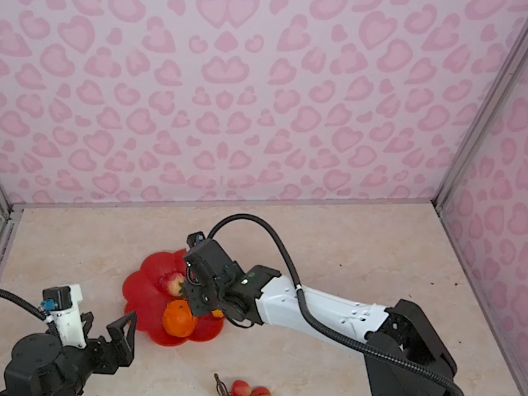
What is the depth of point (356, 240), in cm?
116.2
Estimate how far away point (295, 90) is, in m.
1.027
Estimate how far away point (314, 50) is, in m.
0.958
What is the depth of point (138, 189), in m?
1.232
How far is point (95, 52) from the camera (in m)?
0.953
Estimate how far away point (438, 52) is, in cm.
95.4
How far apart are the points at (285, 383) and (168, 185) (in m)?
0.595
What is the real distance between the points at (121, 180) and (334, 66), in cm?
58.6
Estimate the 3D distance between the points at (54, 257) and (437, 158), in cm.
99.8
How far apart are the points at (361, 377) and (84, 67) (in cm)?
86.6
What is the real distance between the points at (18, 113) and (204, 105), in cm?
43.4
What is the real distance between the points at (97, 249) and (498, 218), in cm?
94.8
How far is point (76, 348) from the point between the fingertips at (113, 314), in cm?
11.2
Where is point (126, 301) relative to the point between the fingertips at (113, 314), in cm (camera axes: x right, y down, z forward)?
-1.7, 1.0, 24.3
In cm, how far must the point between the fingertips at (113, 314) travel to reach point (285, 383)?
39.4
